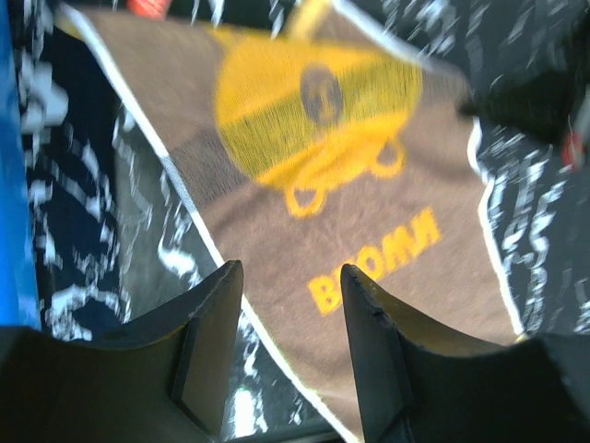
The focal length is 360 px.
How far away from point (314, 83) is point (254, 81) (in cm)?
4.8

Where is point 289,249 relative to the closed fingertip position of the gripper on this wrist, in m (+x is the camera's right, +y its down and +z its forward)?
(-0.004, 0.002, 0.157)

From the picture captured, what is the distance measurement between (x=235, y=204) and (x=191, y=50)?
0.11 meters

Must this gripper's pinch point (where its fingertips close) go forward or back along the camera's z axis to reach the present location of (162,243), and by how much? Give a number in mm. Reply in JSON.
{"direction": "forward", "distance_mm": 121}

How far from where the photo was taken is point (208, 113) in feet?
0.85

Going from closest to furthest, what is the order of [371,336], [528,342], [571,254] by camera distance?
1. [528,342]
2. [371,336]
3. [571,254]

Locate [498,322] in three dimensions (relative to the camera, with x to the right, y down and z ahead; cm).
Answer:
(23.5, 11.3, 41.4)

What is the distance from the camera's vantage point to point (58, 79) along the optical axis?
0.741ft

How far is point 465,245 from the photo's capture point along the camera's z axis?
36.9 centimetres

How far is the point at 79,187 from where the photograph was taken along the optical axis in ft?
0.80

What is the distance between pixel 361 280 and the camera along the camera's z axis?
0.12 metres

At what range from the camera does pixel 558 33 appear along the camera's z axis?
13.63 inches

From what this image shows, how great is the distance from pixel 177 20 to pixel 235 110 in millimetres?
68

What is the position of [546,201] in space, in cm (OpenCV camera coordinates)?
(27.7, -2.6, 39.4)

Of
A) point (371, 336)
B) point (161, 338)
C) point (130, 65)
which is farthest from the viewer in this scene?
point (130, 65)

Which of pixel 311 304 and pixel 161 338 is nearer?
pixel 161 338

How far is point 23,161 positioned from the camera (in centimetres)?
22.9

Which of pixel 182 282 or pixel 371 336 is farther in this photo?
pixel 182 282

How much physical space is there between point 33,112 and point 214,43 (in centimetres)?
12.5

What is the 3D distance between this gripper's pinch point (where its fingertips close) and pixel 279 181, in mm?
150

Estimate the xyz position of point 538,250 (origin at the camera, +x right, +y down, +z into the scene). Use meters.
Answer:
(0.278, 0.029, 0.408)

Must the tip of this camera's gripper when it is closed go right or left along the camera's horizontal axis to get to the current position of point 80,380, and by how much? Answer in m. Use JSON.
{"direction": "left", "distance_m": 0.026}

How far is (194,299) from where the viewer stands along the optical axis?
0.10 m

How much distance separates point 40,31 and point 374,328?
26.1 centimetres

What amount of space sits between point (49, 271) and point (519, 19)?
44.7 centimetres

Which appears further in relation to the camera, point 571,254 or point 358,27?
point 571,254

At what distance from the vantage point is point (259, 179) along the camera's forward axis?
28.3 cm
